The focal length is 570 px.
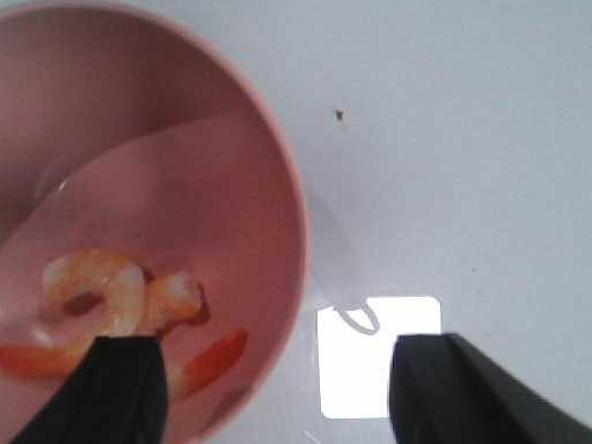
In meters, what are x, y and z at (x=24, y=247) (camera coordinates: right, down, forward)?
(-0.102, 0.010, 0.211)

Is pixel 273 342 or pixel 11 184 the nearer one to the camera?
pixel 273 342

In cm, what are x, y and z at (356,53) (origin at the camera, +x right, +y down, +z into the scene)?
(2.3, -6.5, 22.5)

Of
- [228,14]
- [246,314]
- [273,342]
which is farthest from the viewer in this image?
[228,14]

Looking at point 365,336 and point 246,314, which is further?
point 365,336

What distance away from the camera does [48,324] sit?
8.11 inches

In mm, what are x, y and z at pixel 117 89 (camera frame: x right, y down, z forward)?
(-62, -46, 197)

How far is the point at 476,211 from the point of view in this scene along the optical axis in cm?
23.0

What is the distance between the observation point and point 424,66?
0.227 m

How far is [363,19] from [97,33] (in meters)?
0.104

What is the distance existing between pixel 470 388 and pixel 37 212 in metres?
0.175

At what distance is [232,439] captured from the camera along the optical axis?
0.754ft

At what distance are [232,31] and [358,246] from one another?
9.7cm

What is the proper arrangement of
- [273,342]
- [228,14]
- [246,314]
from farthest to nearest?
[228,14]
[246,314]
[273,342]

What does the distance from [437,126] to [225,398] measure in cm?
13.1

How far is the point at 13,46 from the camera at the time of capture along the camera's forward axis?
169 mm

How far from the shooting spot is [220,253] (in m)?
0.211

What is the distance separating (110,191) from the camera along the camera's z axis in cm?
21.5

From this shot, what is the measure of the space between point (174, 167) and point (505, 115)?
13.0 cm

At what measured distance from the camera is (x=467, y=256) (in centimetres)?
23.0

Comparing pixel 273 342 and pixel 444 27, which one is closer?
pixel 273 342

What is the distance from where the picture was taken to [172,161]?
21.4 cm

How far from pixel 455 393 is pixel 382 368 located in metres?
0.140
